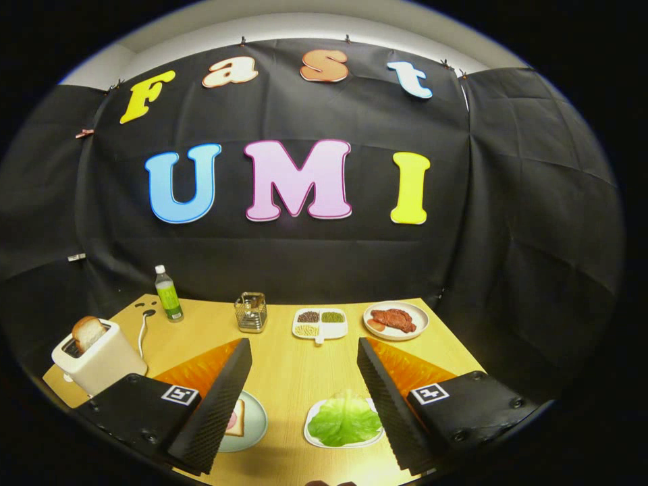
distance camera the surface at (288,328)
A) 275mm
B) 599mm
B

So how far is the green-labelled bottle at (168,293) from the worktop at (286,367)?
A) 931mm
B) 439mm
B

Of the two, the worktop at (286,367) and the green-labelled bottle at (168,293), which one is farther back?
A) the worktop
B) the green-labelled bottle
B

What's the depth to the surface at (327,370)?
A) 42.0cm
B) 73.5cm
A

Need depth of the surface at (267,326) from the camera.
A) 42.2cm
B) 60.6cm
B

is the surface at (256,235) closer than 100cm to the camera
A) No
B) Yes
B

